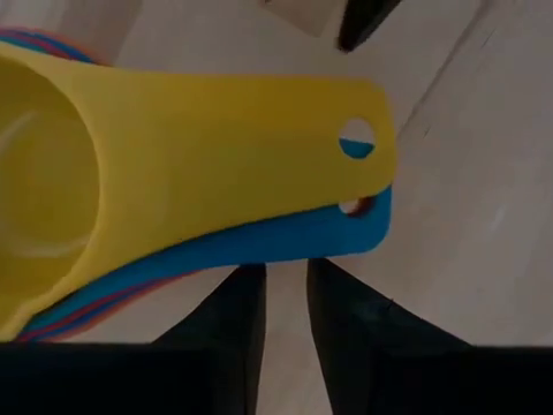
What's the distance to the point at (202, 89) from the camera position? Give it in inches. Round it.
3in

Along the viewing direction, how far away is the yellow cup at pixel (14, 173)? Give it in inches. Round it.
4in

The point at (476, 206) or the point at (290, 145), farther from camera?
The point at (476, 206)

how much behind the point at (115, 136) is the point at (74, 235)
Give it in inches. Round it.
1in

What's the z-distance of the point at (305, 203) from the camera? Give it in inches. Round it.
3in

